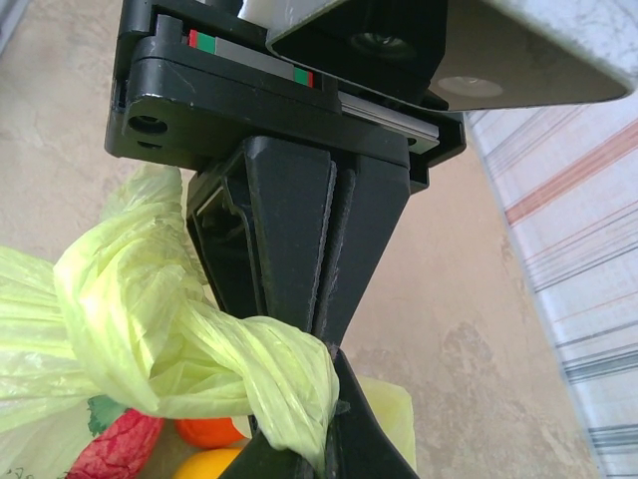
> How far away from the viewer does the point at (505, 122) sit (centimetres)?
73.0
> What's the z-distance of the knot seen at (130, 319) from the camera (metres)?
0.080
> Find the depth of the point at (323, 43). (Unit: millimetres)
65
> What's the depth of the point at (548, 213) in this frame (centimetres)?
62.2
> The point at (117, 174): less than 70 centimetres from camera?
Yes
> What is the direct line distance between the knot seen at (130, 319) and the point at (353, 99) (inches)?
3.0
